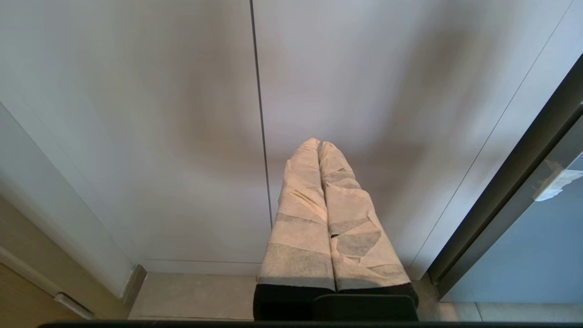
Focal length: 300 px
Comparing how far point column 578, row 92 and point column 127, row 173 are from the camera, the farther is point column 127, row 173.
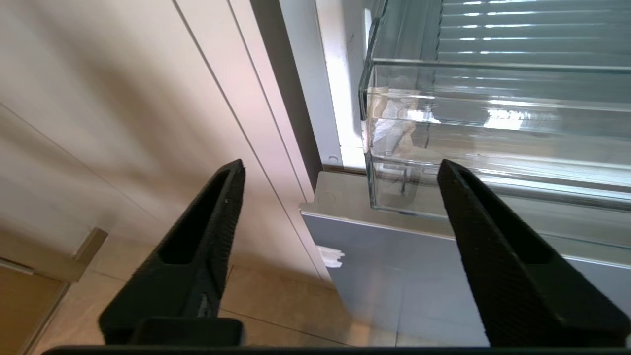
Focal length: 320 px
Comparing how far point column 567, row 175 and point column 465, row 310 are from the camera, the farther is point column 465, row 310.
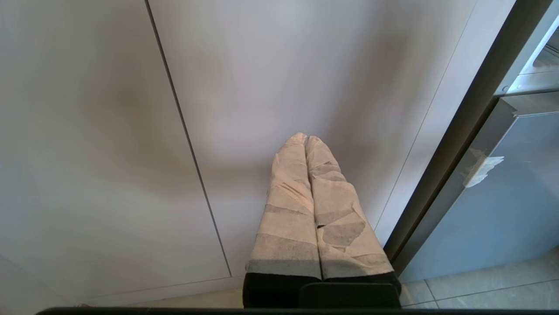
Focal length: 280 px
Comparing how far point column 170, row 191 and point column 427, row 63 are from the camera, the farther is point column 170, row 191.
